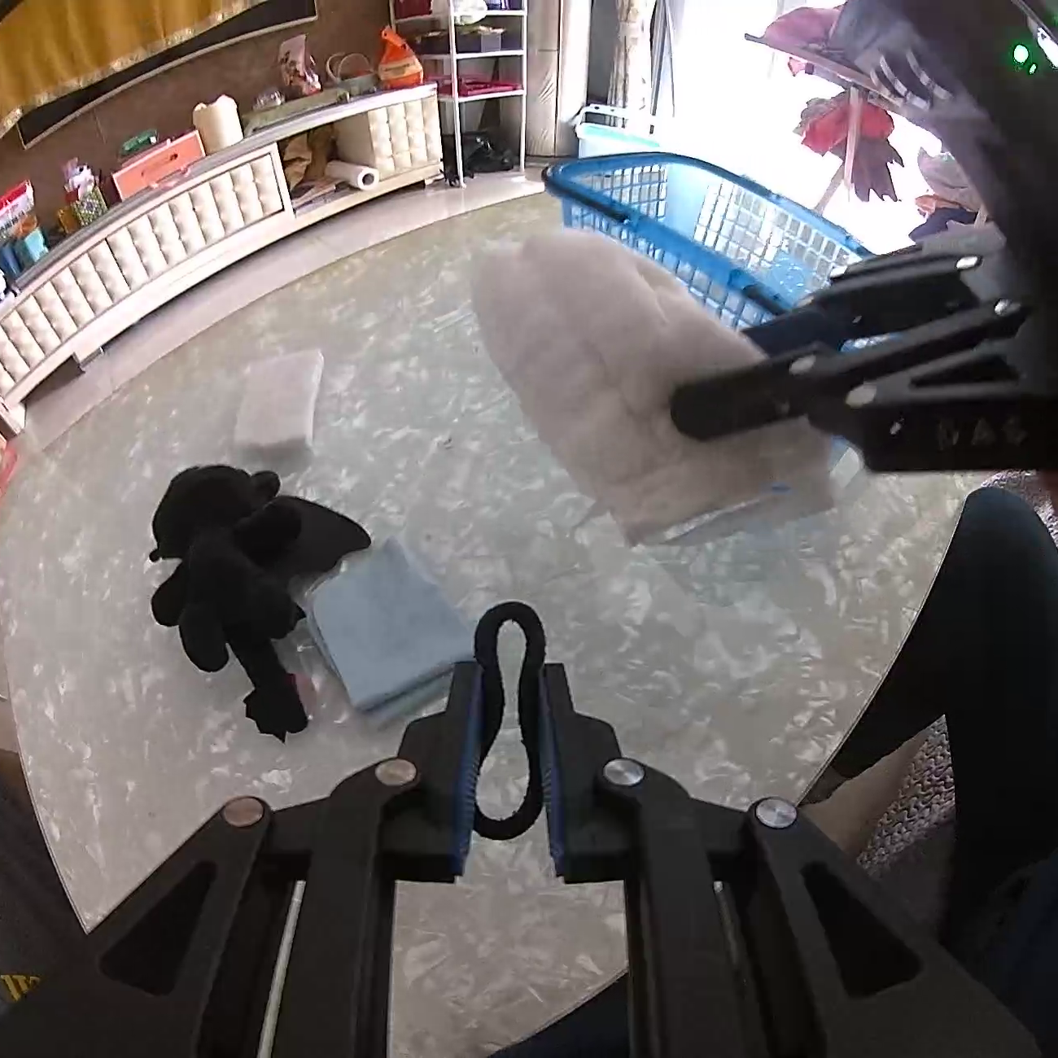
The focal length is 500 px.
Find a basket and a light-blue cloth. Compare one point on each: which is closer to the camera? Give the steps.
Basket: pixel (749, 251), depth: about 31.2 cm
Light-blue cloth: pixel (383, 622), depth: about 24.1 cm
Comparison: 24.1 < 31.2
Answer: light-blue cloth
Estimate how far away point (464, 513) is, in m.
0.280
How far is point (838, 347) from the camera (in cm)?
12.3
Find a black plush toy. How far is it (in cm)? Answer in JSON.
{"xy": [238, 538], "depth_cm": 23.2}
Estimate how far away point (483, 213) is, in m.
0.470
